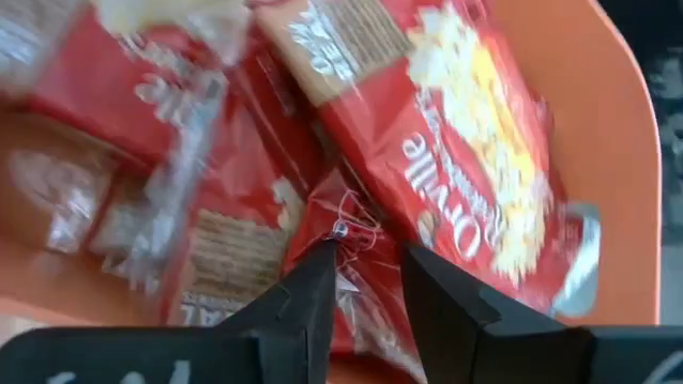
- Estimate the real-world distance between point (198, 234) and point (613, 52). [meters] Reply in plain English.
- Estimated: 0.182 m.
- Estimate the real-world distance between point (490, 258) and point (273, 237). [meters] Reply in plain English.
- Estimated: 0.079 m.
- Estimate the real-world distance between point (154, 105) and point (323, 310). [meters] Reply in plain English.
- Estimated: 0.072 m.
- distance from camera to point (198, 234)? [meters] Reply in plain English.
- Looks like 0.096 m.
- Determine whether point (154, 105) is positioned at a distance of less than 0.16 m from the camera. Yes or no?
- Yes
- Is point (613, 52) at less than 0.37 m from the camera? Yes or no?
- Yes
